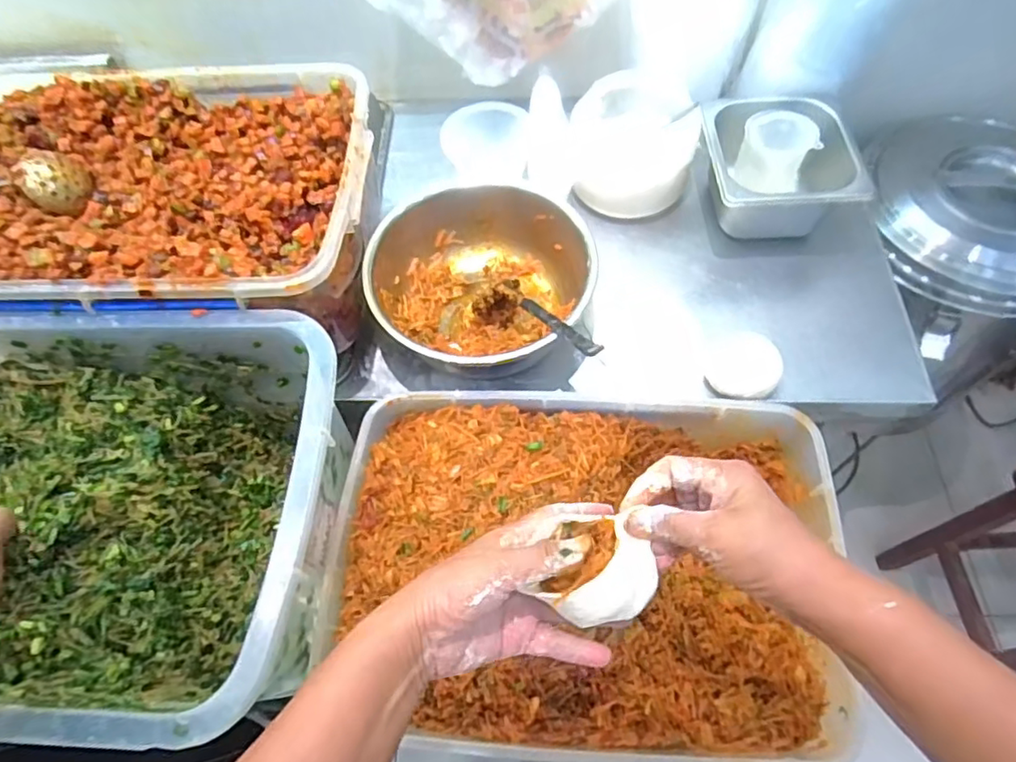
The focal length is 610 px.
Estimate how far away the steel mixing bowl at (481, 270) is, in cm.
67.5
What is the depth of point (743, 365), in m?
0.641
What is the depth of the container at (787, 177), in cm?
72.7
